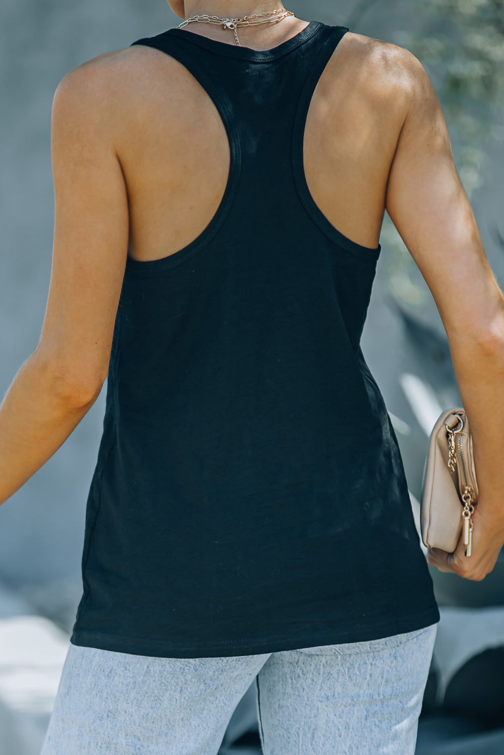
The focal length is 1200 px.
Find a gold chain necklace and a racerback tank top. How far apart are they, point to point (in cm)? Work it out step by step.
Gold chain necklace: at (240, 21), depth ≈ 119.9 cm
Racerback tank top: at (247, 410), depth ≈ 118.7 cm
Gap across the image ≈ 38.8 cm
Depth gap = 119.9 − 118.7 = 1.2 cm
Total distance = √(gap across the image² + depth gap²) = √(38.8² + 1.2²) = 38.8 cm
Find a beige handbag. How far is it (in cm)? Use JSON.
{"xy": [449, 484], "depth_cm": 138.7}
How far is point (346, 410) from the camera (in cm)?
121.7
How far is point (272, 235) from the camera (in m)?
1.17
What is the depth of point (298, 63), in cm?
118.8
